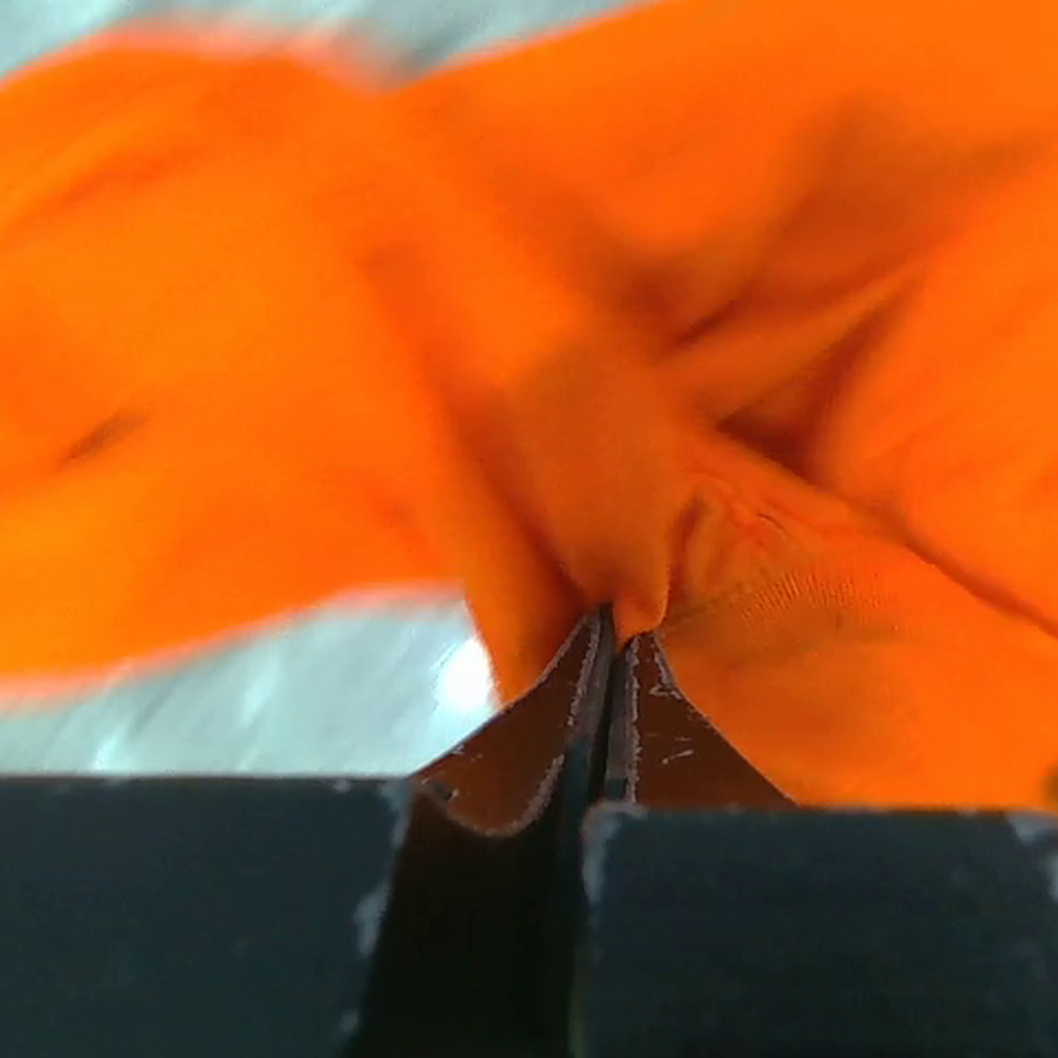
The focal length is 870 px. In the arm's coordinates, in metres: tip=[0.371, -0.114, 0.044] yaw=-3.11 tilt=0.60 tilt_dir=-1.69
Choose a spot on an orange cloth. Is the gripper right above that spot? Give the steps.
Orange cloth: at (895, 347)
Spot straight below the gripper: (615, 589)
Error right in the image ≈ 0.055 m
Error up in the image ≈ 0.046 m
Image right, in the arm's axes = (cos(yaw), sin(yaw)) = (cos(-3.11), sin(-3.11)) = (-1.000, -0.032)
Image up, in the arm's axes = (-sin(yaw), cos(yaw)) = (0.032, -1.000)
Move = error right × image right + error up × image up = 0.055 × (-1.000, -0.032) + 0.046 × (0.032, -1.000) = (-0.054, -0.048) m
Target = tip + move = (0.371, -0.114) + (-0.054, -0.048) = (0.317, -0.162) m
Distance to move = √((-0.054)² + (-0.048)²) = 0.072 m
Lined up (within 0.02 m)? 0.072 ≥ 0.02, so no
